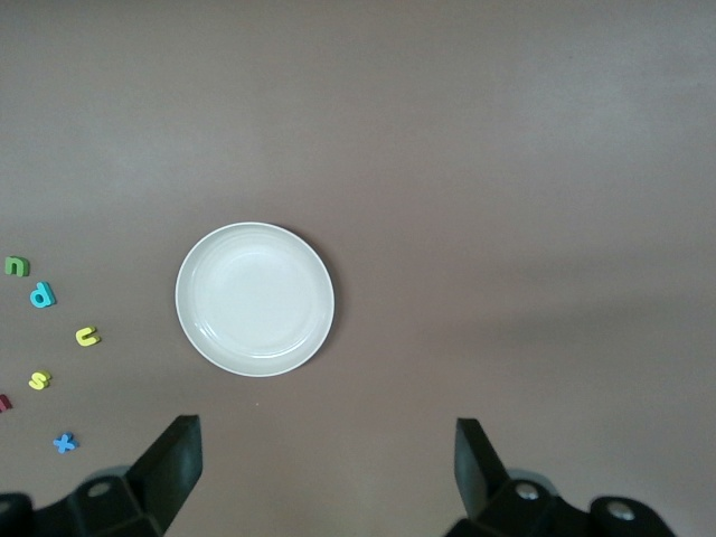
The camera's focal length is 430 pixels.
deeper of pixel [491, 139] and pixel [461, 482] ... Pixel [491, 139]
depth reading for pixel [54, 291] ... 22 inches
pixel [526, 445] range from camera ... 23 inches
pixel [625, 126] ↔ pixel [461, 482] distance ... 21 inches
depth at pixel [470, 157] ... 21 inches
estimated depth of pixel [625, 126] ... 20 inches
